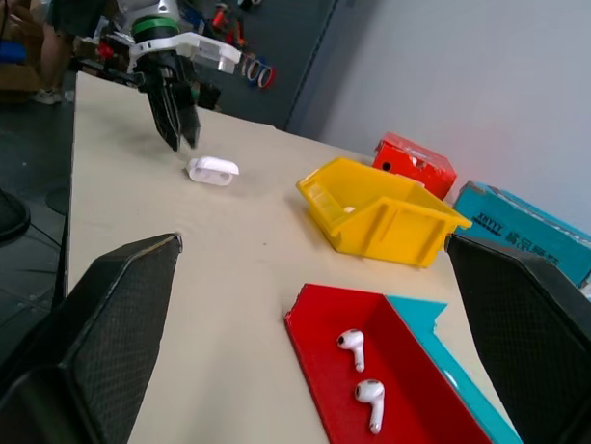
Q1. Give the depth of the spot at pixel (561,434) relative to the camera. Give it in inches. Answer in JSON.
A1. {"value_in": 2.4}

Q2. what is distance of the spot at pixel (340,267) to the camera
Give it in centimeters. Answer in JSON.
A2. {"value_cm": 39.9}

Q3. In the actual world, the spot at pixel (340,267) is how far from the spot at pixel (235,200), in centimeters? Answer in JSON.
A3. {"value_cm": 14.3}

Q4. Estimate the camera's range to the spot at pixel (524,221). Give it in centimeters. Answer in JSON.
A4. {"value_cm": 60.7}

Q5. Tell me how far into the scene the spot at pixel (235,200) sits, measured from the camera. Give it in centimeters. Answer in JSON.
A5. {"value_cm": 44.0}

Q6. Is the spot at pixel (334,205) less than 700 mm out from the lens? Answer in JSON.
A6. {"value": true}

